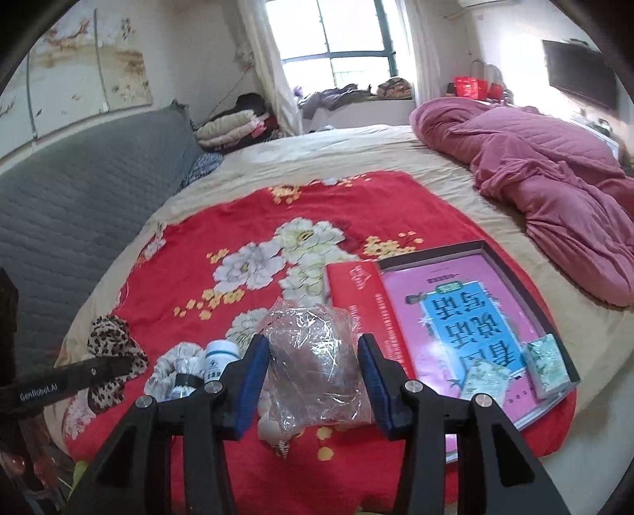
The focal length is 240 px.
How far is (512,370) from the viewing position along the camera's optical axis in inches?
8.49

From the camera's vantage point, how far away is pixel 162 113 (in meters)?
1.189

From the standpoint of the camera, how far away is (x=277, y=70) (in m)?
1.766

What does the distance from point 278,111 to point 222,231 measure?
212.8 centimetres

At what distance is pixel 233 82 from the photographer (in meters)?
1.942

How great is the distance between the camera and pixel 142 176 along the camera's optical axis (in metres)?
0.918

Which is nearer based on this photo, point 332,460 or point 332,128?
point 332,460

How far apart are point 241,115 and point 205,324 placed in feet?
6.126

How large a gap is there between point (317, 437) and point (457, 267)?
336 mm

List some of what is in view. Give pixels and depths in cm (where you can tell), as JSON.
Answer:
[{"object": "clear plastic bag", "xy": [313, 357]}, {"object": "bed", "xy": [356, 151], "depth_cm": 103.1}]

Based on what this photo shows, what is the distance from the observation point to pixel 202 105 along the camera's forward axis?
1897 millimetres

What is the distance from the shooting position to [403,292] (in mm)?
353

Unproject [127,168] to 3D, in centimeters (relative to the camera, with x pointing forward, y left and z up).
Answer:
(81.8, 89.0, 51.4)

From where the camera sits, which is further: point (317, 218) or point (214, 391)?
point (317, 218)

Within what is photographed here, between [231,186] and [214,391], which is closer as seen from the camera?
[214,391]

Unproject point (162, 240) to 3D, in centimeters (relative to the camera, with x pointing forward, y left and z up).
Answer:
(65.3, 47.8, 11.4)

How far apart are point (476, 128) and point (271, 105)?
2.167m

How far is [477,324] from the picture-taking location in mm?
280
